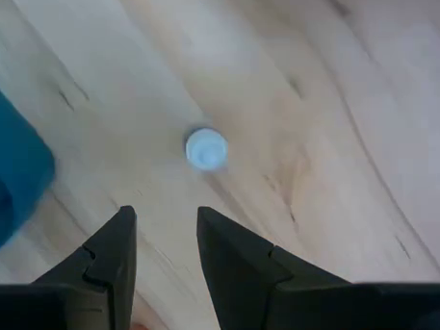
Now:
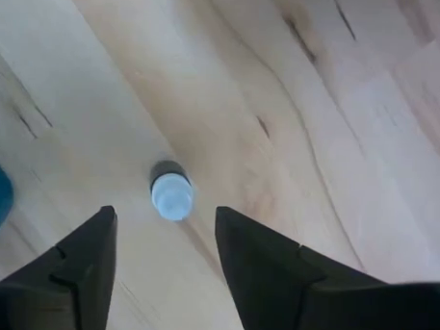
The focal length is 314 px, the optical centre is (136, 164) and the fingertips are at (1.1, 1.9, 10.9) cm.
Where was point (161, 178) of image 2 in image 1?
[196, 133]
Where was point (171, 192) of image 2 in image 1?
[207, 143]
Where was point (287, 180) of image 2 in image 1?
[322, 139]
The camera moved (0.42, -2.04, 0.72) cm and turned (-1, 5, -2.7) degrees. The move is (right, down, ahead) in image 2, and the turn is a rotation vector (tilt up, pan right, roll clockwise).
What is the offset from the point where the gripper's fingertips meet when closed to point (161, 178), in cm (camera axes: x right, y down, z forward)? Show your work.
In image 1: (196, 133)
Lens distortion: small
With the camera's turn undone = (196, 133) rotated by (1, -5, 2.7) degrees = (170, 130)
Parallax in y = 130 - 178 = -48 px
Pixels from centre = 130 - 164 = -34 px
Depth = (focal length · move down - pixels from centre · move ahead) / parallax = (314 · (-2.04) - (-34) · 0.72) / (-48) = (-640.56 - (-24.48)) / (-48) = -616.08 / (-48) = 12.8 cm
Right of the camera = (x - centre x) · depth / focal length = (161 - 136) · 12.8 / 314 = 1.0 cm
Down from the camera = (y - centre y) · depth / focal length = (178 - 164) · 12.8 / 314 = 0.6 cm
Offset = (right, down, depth) - fingertips = (1.0, 0.6, 12.8) - (1.1, 1.9, 10.9) = (-0.1, -1.3, 1.9) cm
If I closed now, would that point be between the fingertips? no
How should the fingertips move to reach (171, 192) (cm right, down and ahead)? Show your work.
In image 1: (207, 143)
Lens distortion: small
With the camera's turn undone = (207, 143) rotated by (1, -5, 2.7) degrees = (180, 141)
Parallax in y = 141 - 192 = -51 px
Pixels from centre = 141 - 164 = -23 px
Depth = (focal length · move down - pixels from centre · move ahead) / parallax = (314 · (-2.04) - (-23) · 0.72) / (-51) = (-640.56 - (-16.56)) / (-51) = -624 / (-51) = 12.2 cm
Right of the camera = (x - centre x) · depth / focal length = (171 - 136) · 12.2 / 314 = 1.4 cm
Down from the camera = (y - centre y) · depth / focal length = (192 - 164) · 12.2 / 314 = 1.1 cm
Offset = (right, down, depth) - fingertips = (1.4, 1.1, 12.2) - (1.1, 1.9, 10.9) = (0.3, -0.8, 1.3) cm
If I closed now, would that point be between the fingertips? maybe
